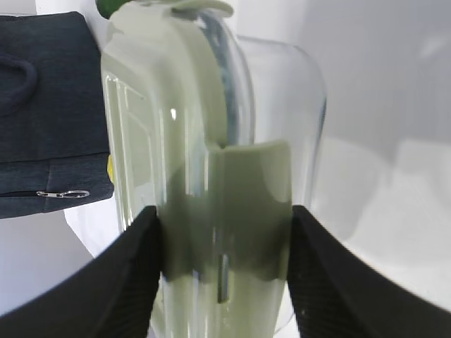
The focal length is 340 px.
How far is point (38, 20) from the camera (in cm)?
42.7
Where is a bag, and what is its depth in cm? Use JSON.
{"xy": [55, 149], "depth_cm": 34.9}
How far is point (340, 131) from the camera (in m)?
0.161
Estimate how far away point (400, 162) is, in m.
0.140
